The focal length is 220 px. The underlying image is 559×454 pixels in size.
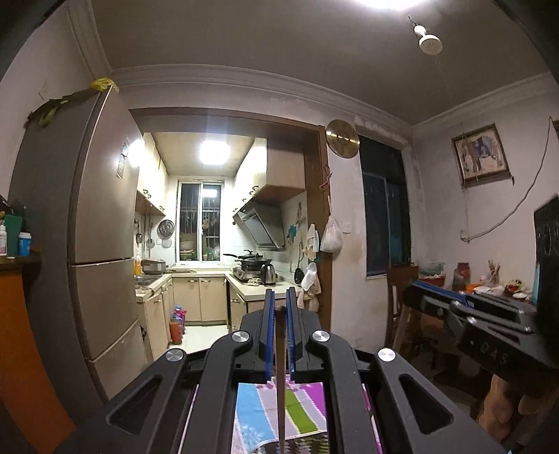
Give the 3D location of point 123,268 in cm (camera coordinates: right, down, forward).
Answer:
(-76.4, 15.2, 85.2)

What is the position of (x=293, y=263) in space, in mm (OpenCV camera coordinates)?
(150, 257, 2126)

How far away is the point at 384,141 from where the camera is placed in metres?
1.970

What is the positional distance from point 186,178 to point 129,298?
280.5 cm

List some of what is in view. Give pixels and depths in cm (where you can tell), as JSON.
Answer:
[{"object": "table", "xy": [259, 412], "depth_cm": 42.6}, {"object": "chopstick", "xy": [280, 384]}, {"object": "tablecloth", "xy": [304, 412], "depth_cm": 42.4}]

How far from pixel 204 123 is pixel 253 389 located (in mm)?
1627

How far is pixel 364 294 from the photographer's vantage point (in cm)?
165.2

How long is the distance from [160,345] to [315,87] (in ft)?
8.902

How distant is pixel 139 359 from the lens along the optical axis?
2.825 feet

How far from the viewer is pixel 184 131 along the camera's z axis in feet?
4.724

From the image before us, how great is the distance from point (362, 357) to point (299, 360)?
2.5 cm

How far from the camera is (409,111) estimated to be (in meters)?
1.715

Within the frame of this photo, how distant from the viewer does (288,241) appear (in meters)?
2.267

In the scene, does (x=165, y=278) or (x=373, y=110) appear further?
(x=165, y=278)

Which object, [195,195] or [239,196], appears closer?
[239,196]

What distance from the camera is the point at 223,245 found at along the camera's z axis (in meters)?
3.470

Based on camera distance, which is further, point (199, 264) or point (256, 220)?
point (199, 264)

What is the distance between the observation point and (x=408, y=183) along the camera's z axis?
2.093 m
